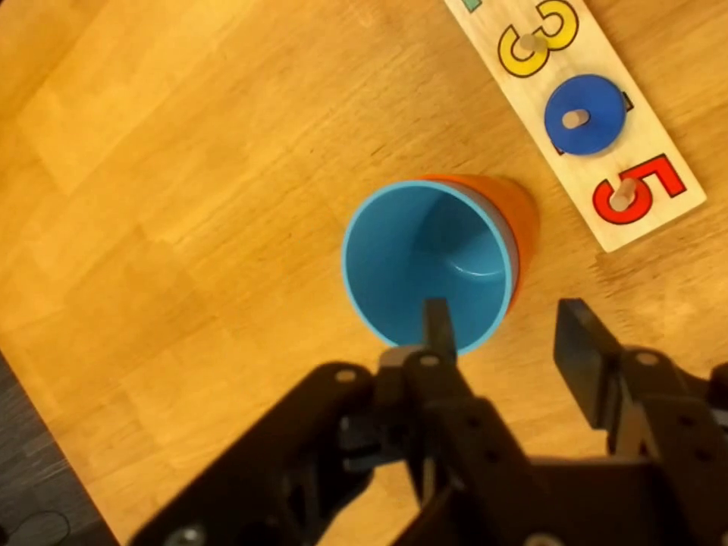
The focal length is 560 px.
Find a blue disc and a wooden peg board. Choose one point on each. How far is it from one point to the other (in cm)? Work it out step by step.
Blue disc: at (589, 93), depth ≈ 26.5 cm
Wooden peg board: at (643, 158), depth ≈ 27.2 cm
Offset in the image plane ≈ 4.1 cm
Depth offset = 27.2 - 26.5 = 0.7 cm
Straight-line distance = sqrt(offset in the image plane^2 + depth offset^2) = sqrt(4.1^2 + 0.7^2) = 4.2 cm
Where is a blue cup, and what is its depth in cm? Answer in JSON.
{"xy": [428, 247], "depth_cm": 32.6}
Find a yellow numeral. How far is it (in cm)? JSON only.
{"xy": [522, 67], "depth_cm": 28.2}
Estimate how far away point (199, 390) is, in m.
0.473
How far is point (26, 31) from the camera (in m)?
0.432
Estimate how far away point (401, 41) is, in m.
0.316
